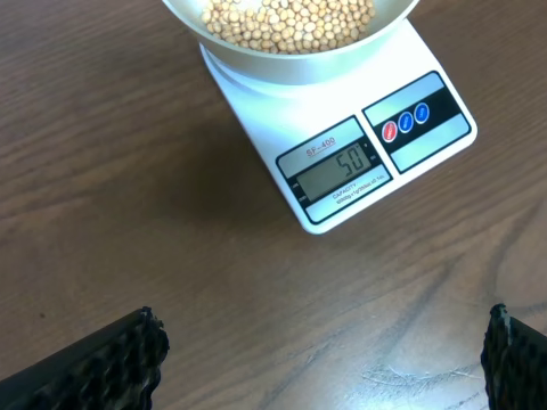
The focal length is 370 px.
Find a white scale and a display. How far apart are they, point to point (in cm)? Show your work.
White scale: pixel (351, 132), depth ≈ 27.1 cm
Display: pixel (349, 163), depth ≈ 26.9 cm
Difference across the image ≈ 2.3 cm
Depth difference = 27.1 - 26.9 = 0.2 cm
Total distance = √(difference across the image² + depth difference²) = √(2.3² + 0.2²) = 2.3 cm
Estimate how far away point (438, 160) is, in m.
0.278
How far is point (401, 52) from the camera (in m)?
0.282
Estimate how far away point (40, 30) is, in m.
0.296
